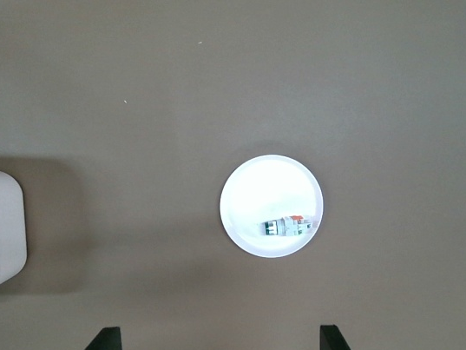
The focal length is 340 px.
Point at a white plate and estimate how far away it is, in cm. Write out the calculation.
Pixel: (271, 187)
Edge pixels: (235, 242), (308, 170)
Apparent size = √((308 − 235)² + (242 − 170)²) = 103 px
Actual size ≈ 18.5 cm
Distance from the camera = focal length × actual size ÷ apparent size = 340 × 18.5 ÷ 103 = 61.1 cm
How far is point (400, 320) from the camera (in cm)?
64.7
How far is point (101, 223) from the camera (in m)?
0.621
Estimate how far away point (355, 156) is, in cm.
60.9
